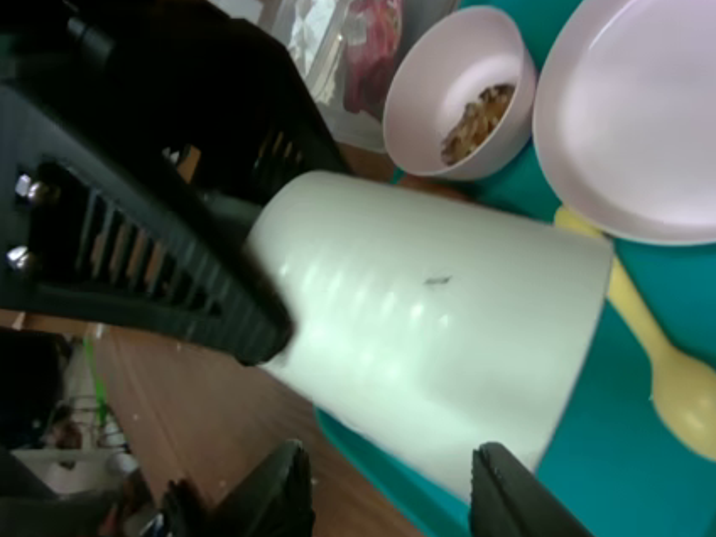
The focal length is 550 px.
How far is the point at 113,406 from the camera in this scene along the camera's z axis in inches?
31.28

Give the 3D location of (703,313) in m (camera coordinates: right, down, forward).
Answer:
(0.173, 0.022, 0.263)

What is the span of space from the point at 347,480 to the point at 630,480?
0.220 metres

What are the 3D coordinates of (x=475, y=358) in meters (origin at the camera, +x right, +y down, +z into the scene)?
(0.024, 0.018, 0.111)

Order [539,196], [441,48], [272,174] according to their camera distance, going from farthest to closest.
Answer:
[441,48], [539,196], [272,174]

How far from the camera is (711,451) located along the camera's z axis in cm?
24.1

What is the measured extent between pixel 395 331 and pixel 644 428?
0.218 metres

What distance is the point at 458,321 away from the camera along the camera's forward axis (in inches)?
4.42

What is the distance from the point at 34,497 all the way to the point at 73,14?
7.270ft

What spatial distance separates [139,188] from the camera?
115 mm

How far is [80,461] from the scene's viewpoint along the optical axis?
2.742 m

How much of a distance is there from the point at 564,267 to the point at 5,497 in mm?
2243

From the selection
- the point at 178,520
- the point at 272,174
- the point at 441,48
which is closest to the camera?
the point at 272,174

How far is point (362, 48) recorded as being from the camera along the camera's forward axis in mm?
495

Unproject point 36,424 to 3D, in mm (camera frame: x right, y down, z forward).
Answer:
(-1684, 820, 2953)

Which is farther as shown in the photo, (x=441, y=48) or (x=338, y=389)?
(x=441, y=48)

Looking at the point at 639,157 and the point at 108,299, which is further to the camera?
the point at 639,157

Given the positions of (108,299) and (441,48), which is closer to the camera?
(108,299)

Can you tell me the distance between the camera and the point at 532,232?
0.123m

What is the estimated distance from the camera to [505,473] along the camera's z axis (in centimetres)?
7.8

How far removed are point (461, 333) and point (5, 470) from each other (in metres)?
2.267

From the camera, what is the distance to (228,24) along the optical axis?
17.3 cm

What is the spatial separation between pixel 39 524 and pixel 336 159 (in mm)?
2111
